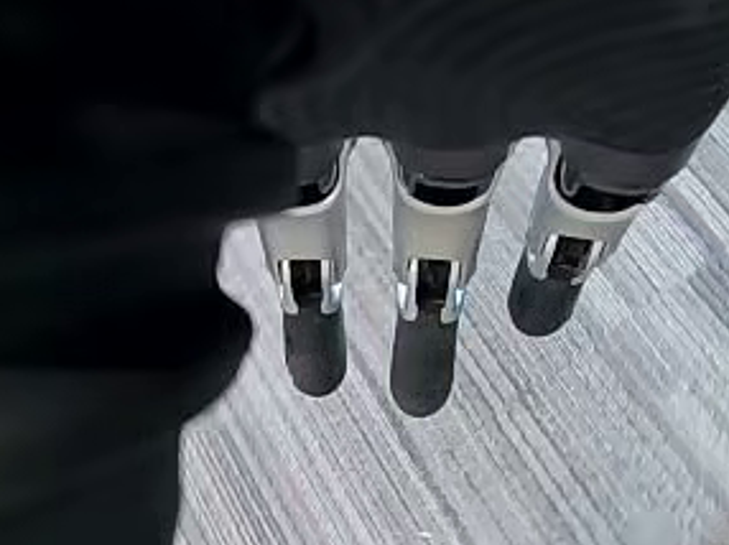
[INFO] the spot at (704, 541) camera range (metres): 0.488
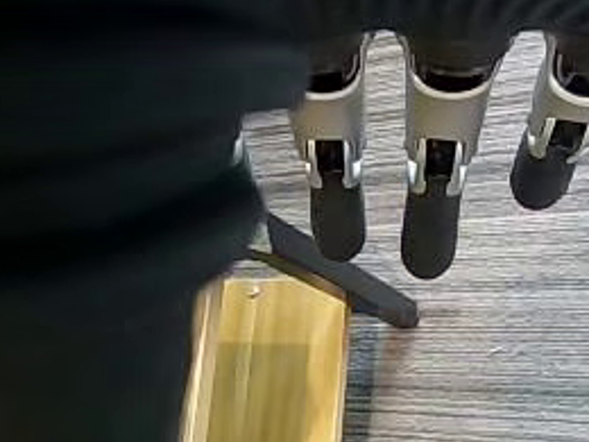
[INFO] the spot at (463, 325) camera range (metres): 0.569
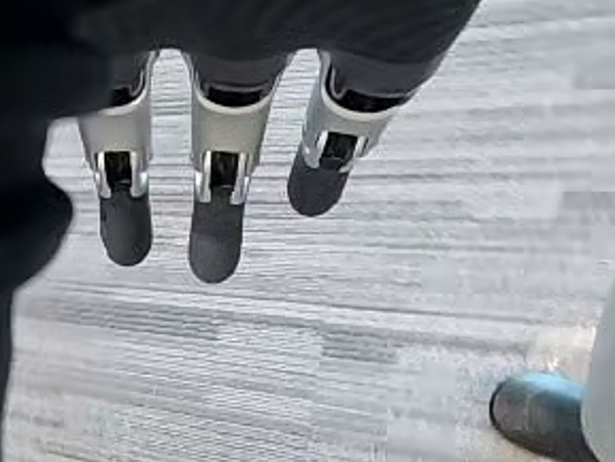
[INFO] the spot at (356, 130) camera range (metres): 0.144
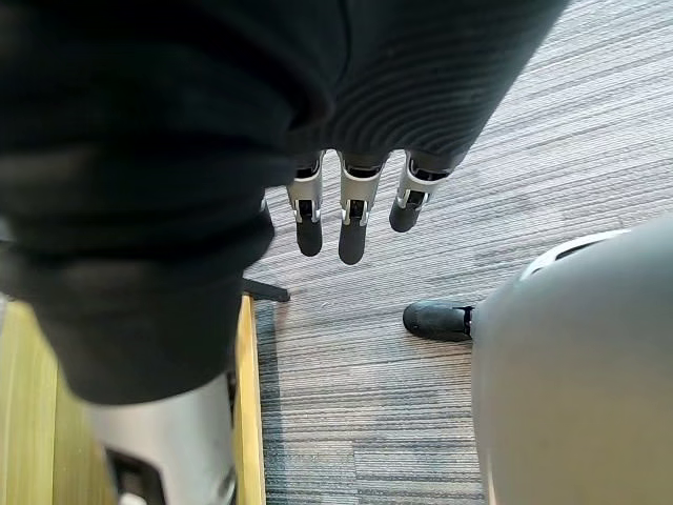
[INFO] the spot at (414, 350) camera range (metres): 0.516
